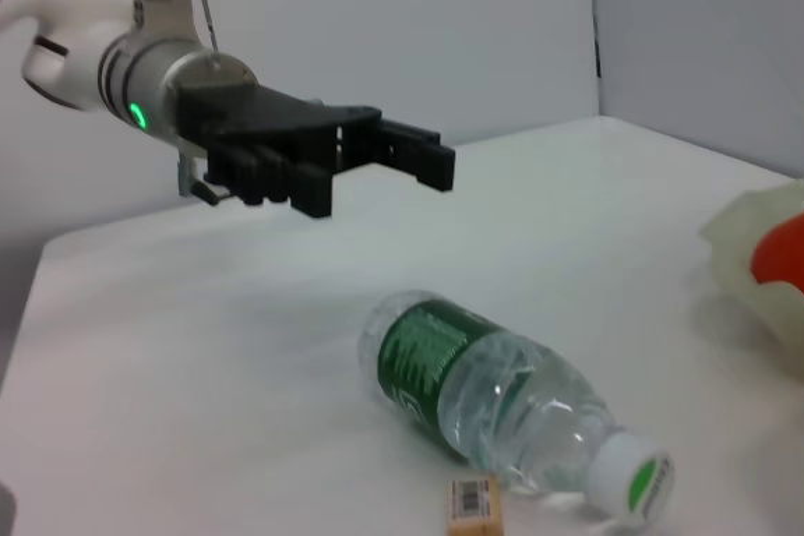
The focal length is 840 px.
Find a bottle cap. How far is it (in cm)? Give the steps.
Pixel: (631, 472)
Edge pixels: (596, 455), (665, 501)
Size in pixels = √((665 − 596)² + (501 − 455)²) = 83 px
Physical size ≈ 3.4 cm
Depth = focal length × physical size ÷ size in pixels = 840 × 3.4 ÷ 83 = 34.4 cm
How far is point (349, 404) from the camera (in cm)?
46.1
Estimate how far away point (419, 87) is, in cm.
90.8
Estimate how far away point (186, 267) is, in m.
0.688
